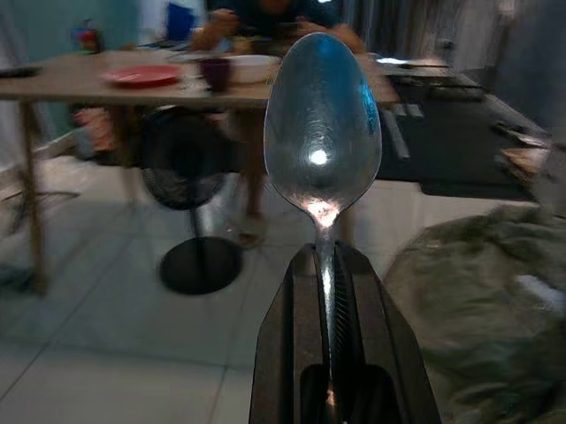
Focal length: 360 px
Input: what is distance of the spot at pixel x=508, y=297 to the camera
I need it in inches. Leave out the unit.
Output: 23.9
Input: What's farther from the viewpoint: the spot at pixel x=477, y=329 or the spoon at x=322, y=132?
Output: spot at pixel x=477, y=329
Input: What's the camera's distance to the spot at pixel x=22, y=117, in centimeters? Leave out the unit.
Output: 102.3
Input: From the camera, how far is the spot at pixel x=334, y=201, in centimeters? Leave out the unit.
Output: 12.3
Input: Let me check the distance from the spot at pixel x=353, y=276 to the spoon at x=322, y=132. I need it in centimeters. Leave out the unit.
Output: 5.8
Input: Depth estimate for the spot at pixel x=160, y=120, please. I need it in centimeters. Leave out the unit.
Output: 108.7
